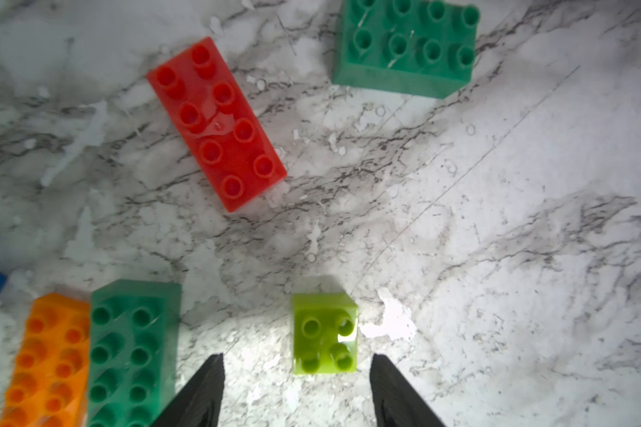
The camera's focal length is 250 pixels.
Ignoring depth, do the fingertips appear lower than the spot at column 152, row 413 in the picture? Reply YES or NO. NO.
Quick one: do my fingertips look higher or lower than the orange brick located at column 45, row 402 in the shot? The fingertips are higher in the shot.
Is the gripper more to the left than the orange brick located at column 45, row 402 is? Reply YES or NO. NO
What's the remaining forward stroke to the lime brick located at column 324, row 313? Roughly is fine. The gripper's remaining advance to be level with the lime brick located at column 324, row 313 is 2 cm.
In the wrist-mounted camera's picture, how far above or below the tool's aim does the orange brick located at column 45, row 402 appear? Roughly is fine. In the end effector's frame, the orange brick located at column 45, row 402's up/down displacement from the approach line is 3 cm down.
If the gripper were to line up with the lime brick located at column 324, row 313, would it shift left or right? Aligning the TCP with the lime brick located at column 324, row 313 requires a shift to the right.
